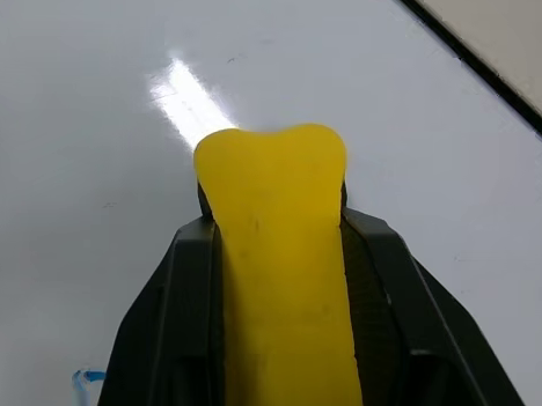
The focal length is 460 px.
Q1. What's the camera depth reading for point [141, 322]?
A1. 0.068 m

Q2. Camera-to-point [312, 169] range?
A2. 0.099 m

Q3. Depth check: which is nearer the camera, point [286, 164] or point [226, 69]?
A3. point [286, 164]

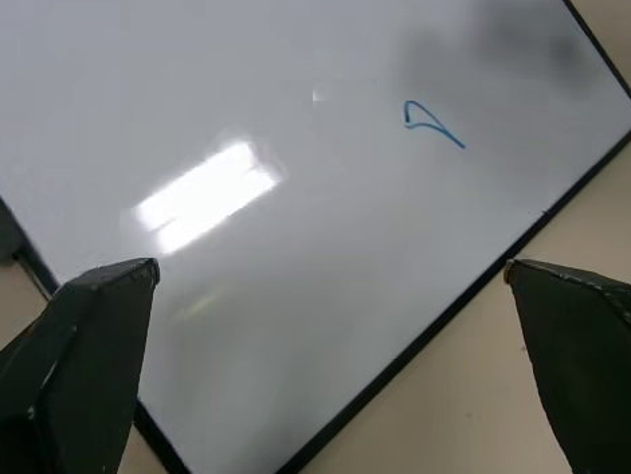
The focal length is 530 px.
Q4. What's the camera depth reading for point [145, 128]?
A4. 0.164 m

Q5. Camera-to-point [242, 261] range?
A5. 0.168 m

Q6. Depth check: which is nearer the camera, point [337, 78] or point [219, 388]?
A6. point [219, 388]

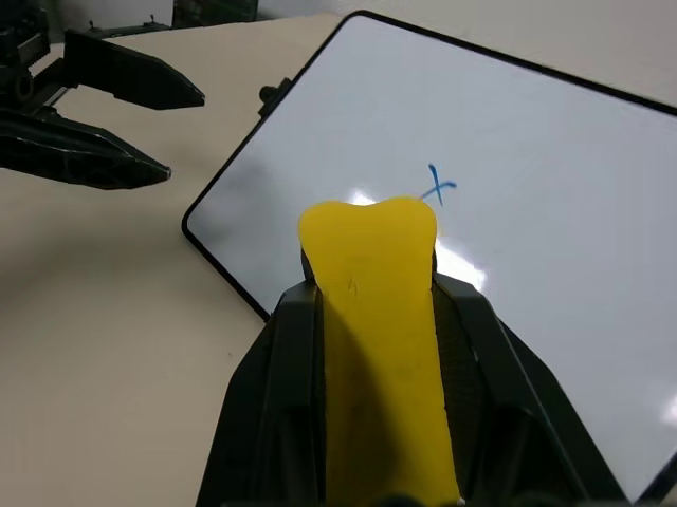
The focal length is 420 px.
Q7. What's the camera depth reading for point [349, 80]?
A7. 0.268 m

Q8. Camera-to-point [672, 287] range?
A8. 0.168 m

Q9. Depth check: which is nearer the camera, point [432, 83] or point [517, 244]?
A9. point [517, 244]

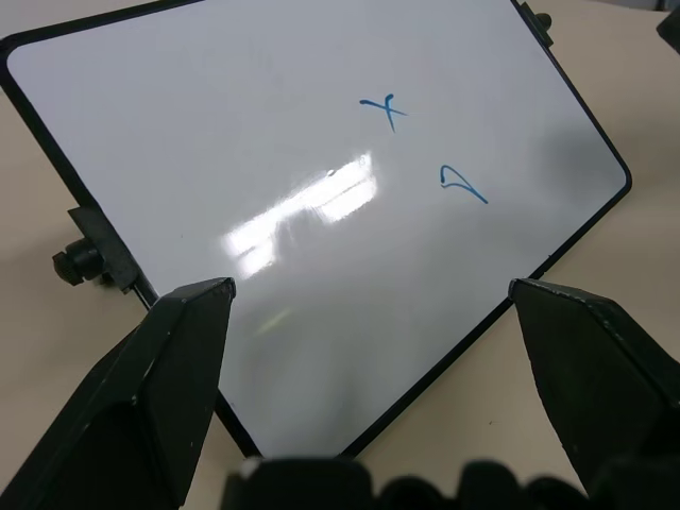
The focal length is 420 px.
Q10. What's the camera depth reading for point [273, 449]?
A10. 0.151 m

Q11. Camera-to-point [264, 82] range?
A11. 0.182 m

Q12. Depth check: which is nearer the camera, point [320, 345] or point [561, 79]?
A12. point [320, 345]

